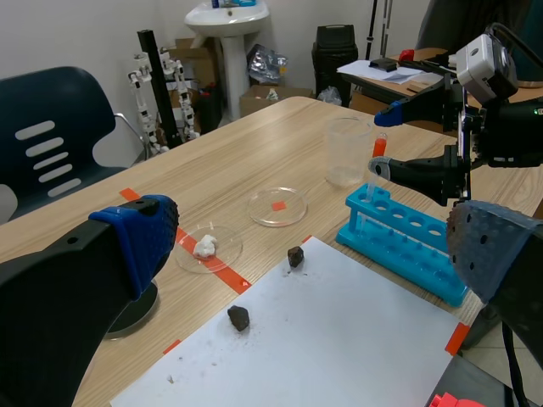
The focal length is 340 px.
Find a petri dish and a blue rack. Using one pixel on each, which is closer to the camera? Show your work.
Petri dish: at (277, 207), depth ~ 51.8 cm
Blue rack: at (408, 246), depth ~ 41.7 cm
Depths: 41.7 < 51.8
Answer: blue rack
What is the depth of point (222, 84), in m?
2.493
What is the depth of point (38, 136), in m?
0.962
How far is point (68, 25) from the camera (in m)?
1.384
